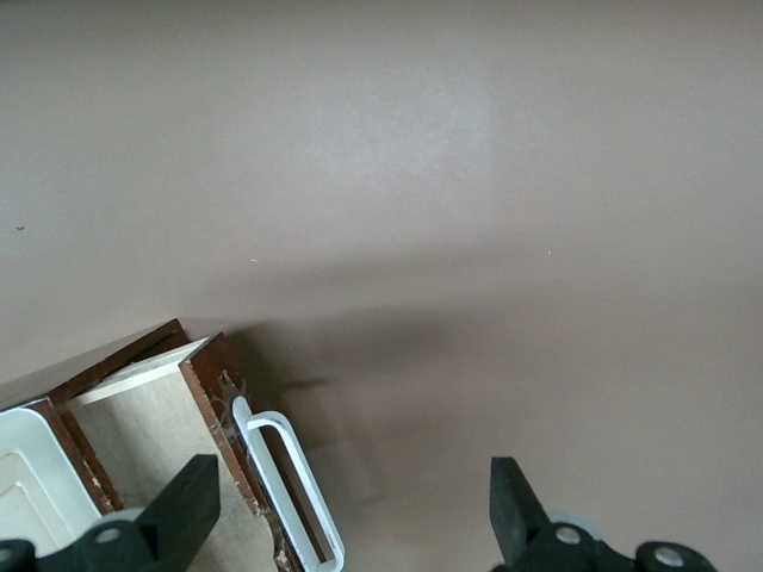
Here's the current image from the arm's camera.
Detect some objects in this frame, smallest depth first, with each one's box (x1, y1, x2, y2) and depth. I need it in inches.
- white plastic tray: [0, 408, 100, 557], 12.3 in
- brown wooden drawer cabinet: [5, 321, 304, 572], 16.5 in

